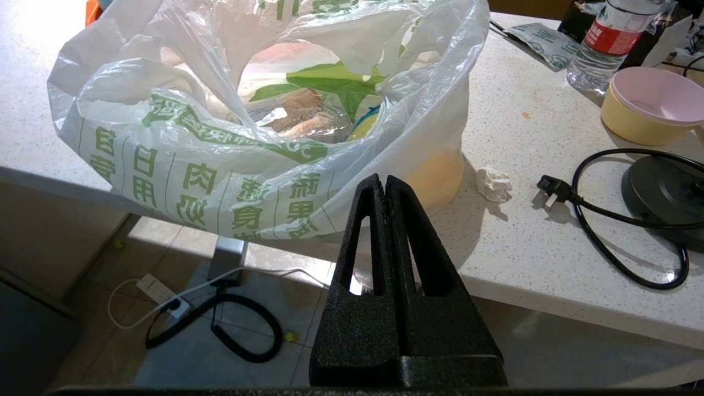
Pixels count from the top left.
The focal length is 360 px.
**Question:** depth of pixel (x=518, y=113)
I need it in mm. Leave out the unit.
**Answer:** 530

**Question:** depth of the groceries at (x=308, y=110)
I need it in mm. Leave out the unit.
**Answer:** 462

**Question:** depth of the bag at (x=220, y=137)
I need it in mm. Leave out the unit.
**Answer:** 331

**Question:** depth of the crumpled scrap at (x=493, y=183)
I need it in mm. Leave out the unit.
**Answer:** 414

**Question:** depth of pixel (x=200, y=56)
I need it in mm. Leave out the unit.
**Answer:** 367

